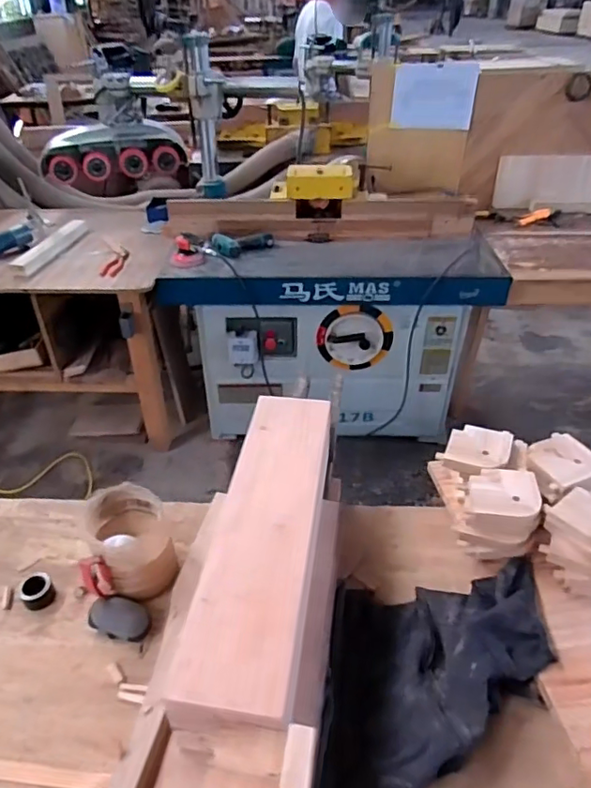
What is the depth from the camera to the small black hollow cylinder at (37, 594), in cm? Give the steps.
Opposite edges: (20, 599), (53, 584)
True size parallel to the image plane ≈ 5.5 cm
Apparent size = sqrt((53 - 20)^2 + (599 - 584)^2) = 36 px
Focal length ≈ 540 px
Depth = focal length * true size / apparent size = 540 * 5.5 / 36 = 82.5 cm
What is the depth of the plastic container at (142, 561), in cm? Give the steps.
Opposite edges: (137, 511), (137, 600)
True size parallel to the image plane ≈ 13.6 cm
Apparent size = 600 - 511 = 89 px
Depth = focal length * true size / apparent size = 540 * 13.6 / 89 = 82.5 cm
